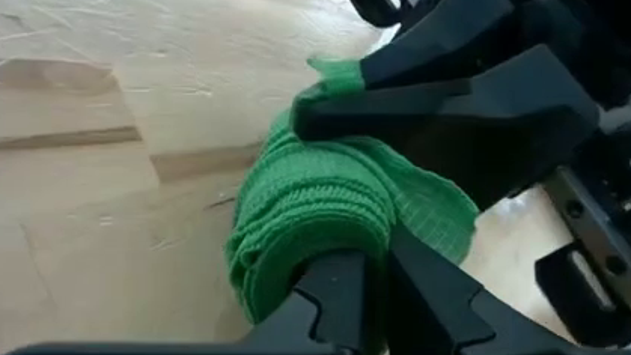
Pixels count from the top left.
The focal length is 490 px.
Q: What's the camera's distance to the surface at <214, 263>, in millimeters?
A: Somewhere near 128 millimeters.
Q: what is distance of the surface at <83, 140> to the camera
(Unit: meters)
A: Depth: 0.115 meters.
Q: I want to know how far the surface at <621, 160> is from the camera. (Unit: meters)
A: It's about 0.152 meters away.
